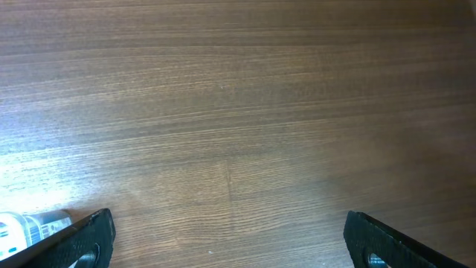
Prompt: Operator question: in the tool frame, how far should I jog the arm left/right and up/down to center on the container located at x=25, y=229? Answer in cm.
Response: You'd move 20.0 cm left and 10.6 cm down.

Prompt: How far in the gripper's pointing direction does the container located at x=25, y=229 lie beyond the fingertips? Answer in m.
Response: 0.095 m more.

